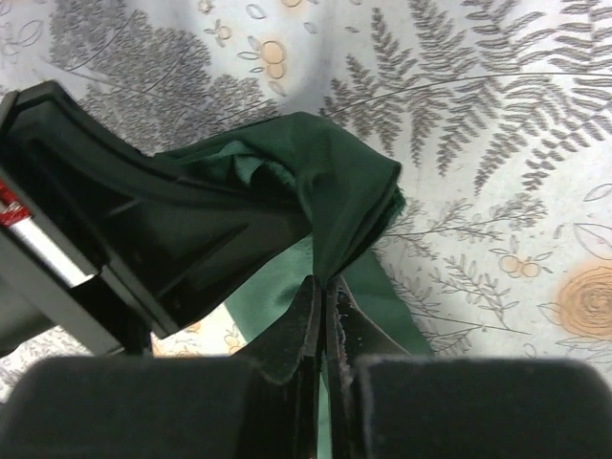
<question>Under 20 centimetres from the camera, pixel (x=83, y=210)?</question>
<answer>yes</answer>
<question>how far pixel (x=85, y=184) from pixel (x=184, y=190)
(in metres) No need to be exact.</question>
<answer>Roughly 0.04 metres.</answer>
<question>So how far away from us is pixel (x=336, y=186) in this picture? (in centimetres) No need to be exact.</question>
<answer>It's roughly 16 centimetres from the lens.</answer>
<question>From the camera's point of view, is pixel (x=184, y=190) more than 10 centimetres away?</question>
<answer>yes</answer>
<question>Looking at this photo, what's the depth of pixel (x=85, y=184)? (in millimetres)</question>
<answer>139 millimetres.</answer>
